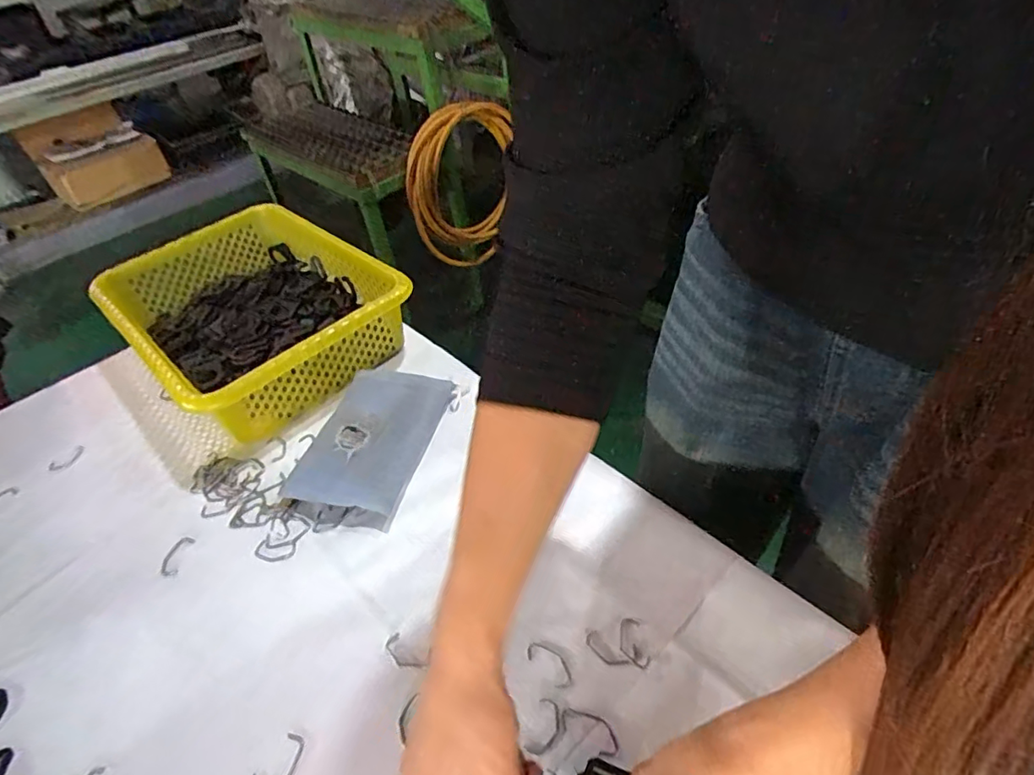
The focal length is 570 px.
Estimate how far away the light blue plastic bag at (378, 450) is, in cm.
54.2
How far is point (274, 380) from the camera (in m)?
0.626
